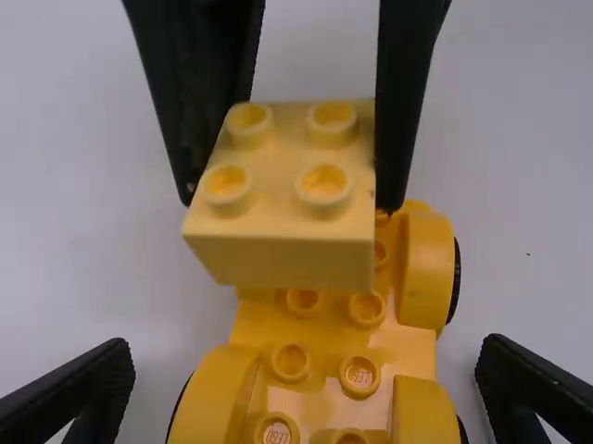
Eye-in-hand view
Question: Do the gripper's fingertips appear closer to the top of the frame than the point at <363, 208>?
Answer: no

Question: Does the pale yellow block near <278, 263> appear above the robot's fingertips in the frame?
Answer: yes

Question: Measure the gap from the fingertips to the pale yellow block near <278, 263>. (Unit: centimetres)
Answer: 4.1

